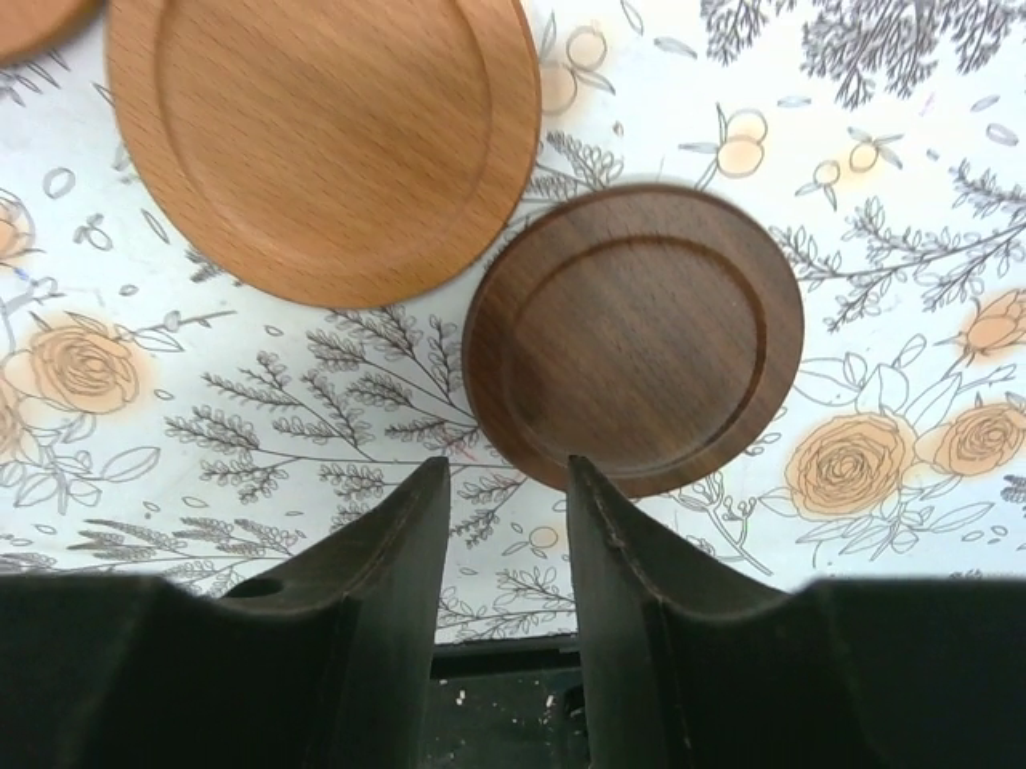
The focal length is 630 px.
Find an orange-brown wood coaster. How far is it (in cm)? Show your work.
Position in the image: (321, 136)
Opposite edges: (130, 154), (536, 154)
Apparent size = 536 - 130 = 406 px
True size ≈ 8.8 cm
Distance = focal length × true size / apparent size = 630 × 8.8 / 406 = 13.7 cm
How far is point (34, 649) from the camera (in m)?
0.032
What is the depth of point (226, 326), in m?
0.162
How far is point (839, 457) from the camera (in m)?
0.192
